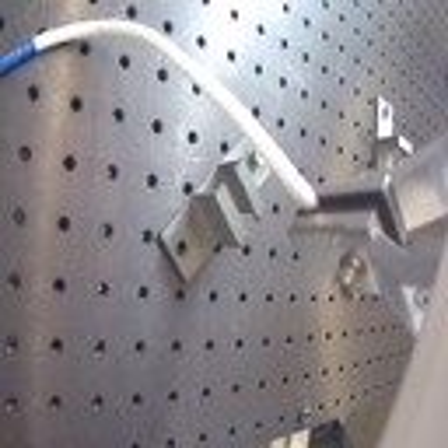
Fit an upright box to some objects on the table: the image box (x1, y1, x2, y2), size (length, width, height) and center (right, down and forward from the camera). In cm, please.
gray metal bracket: [158, 140, 270, 280], [8.1, 3.1, 2.9], [0.1, -0.9, 22.4] cm

